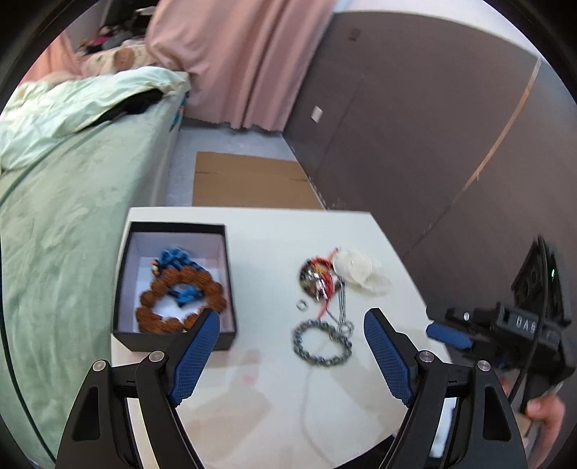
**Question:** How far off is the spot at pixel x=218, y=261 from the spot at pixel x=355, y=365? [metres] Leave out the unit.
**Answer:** 0.200

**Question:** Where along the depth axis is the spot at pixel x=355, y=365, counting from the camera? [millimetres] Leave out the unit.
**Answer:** 229

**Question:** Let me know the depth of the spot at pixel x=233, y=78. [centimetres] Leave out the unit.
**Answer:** 112.9

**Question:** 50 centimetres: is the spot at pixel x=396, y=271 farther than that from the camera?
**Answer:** Nope.

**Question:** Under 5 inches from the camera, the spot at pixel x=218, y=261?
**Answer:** Nope.

